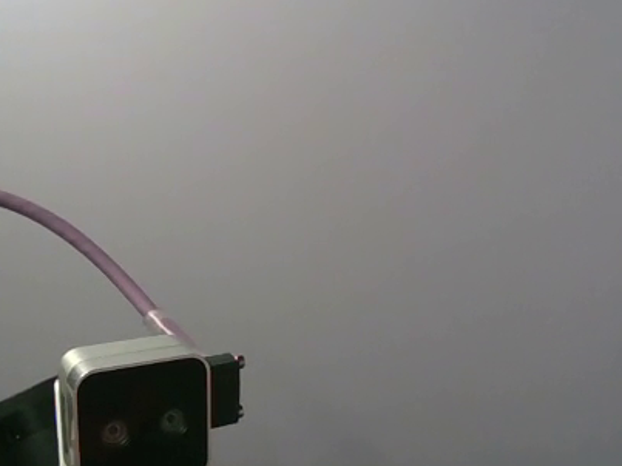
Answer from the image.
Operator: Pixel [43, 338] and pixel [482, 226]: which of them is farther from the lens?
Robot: Pixel [482, 226].
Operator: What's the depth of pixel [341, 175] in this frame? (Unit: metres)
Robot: 0.669 m.
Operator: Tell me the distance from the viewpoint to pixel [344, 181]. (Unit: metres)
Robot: 0.672 m.
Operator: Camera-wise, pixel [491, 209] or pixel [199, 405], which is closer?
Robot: Pixel [199, 405].
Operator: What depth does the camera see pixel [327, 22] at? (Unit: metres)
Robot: 0.633 m.
